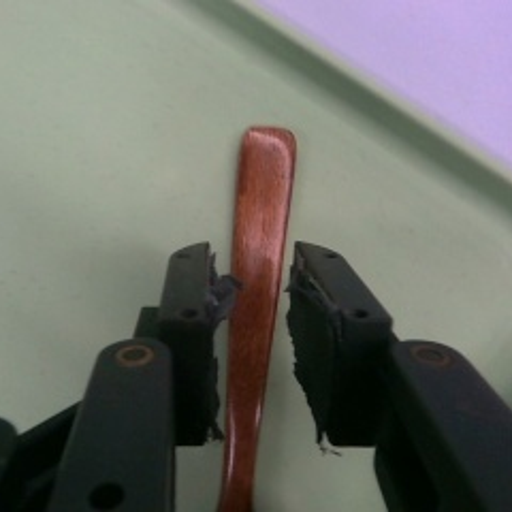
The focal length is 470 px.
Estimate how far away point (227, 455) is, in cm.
13.5
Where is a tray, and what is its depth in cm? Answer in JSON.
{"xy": [1, 135], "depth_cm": 14.5}
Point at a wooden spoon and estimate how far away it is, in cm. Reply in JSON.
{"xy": [267, 144], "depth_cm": 13.4}
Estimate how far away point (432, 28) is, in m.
0.14
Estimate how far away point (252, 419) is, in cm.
13.5
